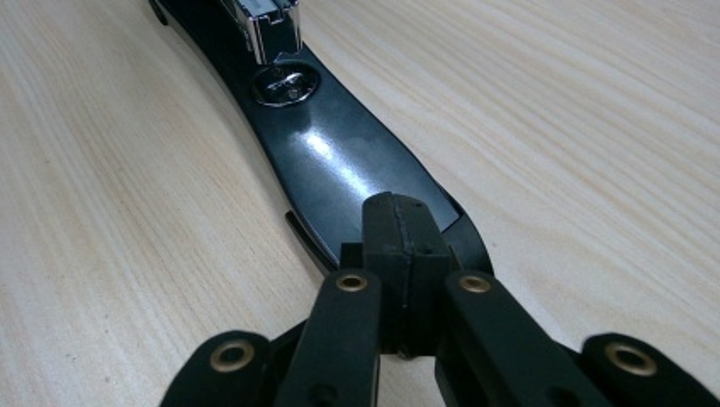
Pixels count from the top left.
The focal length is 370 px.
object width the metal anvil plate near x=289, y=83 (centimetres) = 2.5
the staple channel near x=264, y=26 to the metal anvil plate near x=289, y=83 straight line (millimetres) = 27
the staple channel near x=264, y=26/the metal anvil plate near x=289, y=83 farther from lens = metal anvil plate
